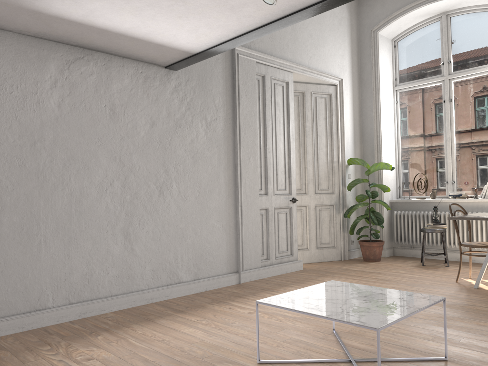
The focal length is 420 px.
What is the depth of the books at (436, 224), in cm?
617.2
